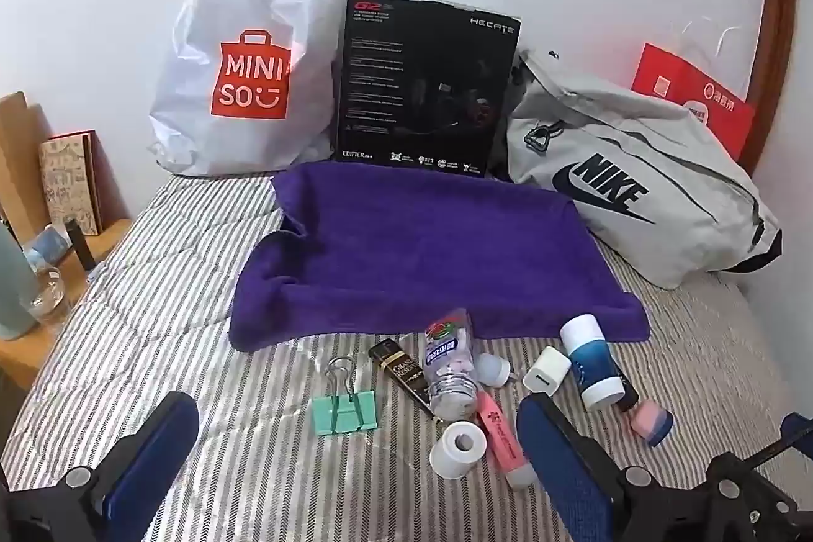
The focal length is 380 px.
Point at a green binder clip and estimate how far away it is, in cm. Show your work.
Location: (338, 413)
Edges: (321, 396), (373, 392)
Size in the image = sqrt((373 - 321)**2 + (396 - 392)**2) = 52 px
True size ~ 3.4 cm
Depth = focal length * true size / size in the image = 380 * 3.4 / 52 = 24.8 cm
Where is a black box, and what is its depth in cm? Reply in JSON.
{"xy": [424, 77], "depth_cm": 41.4}
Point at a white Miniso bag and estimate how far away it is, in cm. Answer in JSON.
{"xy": [245, 85], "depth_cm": 36.6}
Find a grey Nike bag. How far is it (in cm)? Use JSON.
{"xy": [651, 180], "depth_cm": 33.8}
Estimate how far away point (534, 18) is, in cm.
40.8
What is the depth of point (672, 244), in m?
0.336
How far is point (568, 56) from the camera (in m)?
0.432
